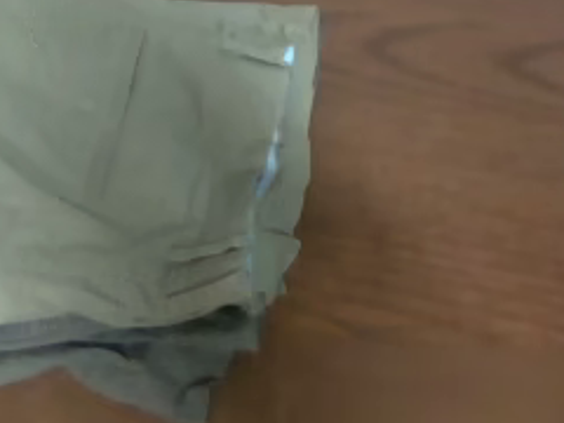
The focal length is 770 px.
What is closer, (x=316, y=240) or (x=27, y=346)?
(x=27, y=346)

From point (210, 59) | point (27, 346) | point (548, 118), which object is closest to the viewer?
point (27, 346)

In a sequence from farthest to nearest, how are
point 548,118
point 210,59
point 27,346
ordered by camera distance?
point 548,118 > point 210,59 > point 27,346

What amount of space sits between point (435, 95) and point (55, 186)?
0.309 meters

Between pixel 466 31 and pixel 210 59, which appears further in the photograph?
pixel 466 31

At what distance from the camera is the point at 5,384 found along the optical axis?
0.474 metres

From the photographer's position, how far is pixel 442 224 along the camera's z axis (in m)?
0.557

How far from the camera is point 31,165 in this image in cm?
48.6

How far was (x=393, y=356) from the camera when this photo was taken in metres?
0.506

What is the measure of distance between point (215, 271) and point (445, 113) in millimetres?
255

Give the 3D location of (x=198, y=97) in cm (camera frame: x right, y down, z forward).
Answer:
(-5.9, -8.0, 52.9)

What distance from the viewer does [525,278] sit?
21.33 inches

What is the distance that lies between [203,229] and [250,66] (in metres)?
0.128

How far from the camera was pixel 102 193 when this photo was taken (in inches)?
19.35

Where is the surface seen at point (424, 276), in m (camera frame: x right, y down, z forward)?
(0.098, 0.044, 0.536)

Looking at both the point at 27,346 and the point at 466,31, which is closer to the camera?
the point at 27,346

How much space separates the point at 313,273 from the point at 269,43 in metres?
0.168

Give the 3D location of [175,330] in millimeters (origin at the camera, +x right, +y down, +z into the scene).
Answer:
(-66, 72, 470)

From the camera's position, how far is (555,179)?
58.4cm

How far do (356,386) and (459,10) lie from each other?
35.0 cm

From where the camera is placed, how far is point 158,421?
47.2 cm

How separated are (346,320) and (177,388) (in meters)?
0.122

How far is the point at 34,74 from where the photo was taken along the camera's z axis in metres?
0.523
